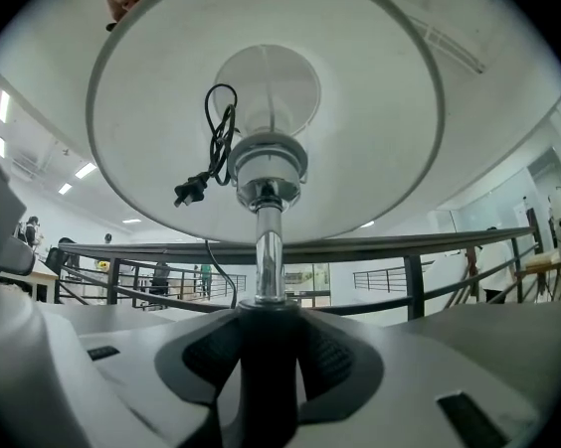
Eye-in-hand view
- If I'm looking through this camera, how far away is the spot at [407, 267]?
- ~45.5 centimeters
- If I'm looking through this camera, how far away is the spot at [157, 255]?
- ~50.0 centimeters
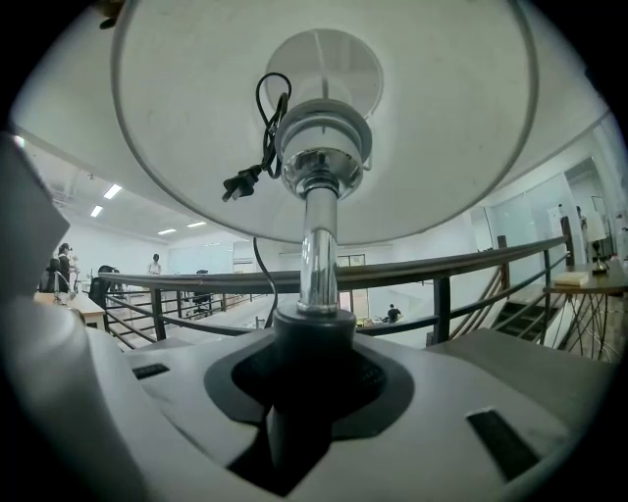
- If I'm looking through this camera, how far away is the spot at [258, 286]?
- ~50.0 centimeters
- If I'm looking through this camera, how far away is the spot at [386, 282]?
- ~47.2 centimeters
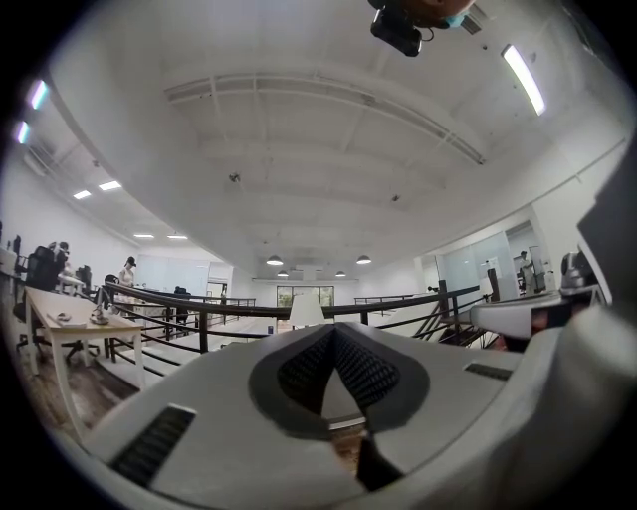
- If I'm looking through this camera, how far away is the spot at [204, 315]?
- ~100.0 centimeters
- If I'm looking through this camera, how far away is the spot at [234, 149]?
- ~185.0 centimeters
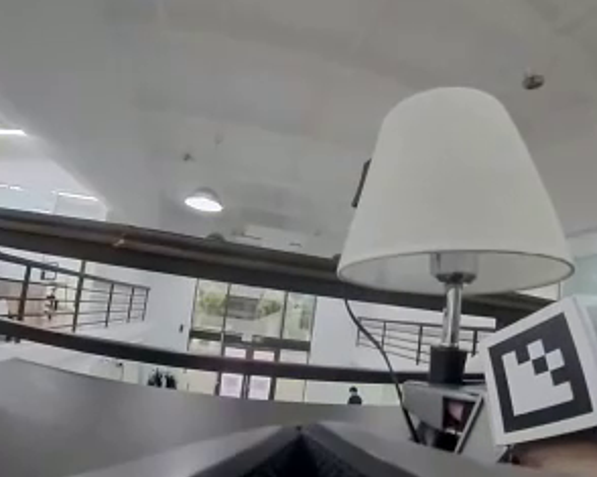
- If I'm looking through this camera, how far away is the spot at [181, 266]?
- ~55.2 centimeters
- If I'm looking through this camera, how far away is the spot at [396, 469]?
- ~6.8 centimeters
